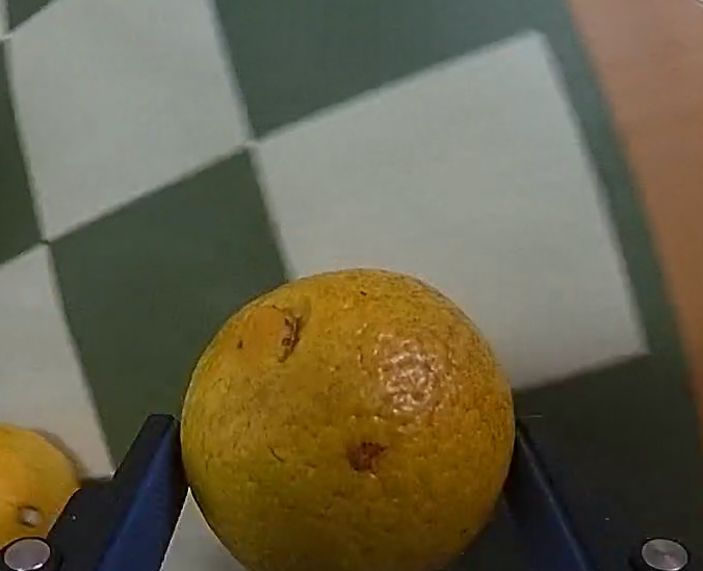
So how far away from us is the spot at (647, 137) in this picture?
0.127 metres.
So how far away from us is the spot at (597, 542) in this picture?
0.079 metres.
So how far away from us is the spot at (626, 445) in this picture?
0.135 metres.
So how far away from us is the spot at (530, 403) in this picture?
0.142 metres.
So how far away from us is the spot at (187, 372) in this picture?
0.173 metres.
